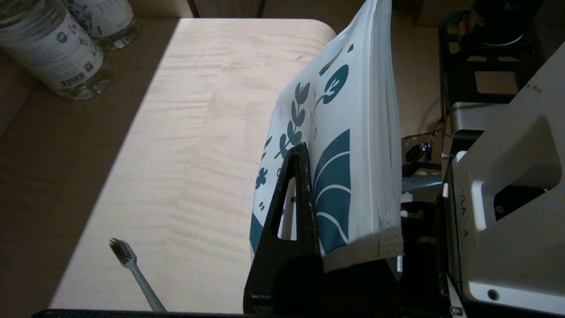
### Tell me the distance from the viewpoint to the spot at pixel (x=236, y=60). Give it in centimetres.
about 33.9 cm

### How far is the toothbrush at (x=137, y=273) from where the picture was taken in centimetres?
about 23.1 cm

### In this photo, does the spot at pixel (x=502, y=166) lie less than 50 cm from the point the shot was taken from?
yes

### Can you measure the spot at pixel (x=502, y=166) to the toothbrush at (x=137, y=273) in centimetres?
about 37.2 cm

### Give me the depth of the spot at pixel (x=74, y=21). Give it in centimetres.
about 29.1 cm

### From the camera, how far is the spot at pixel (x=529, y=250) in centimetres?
about 23.3 cm

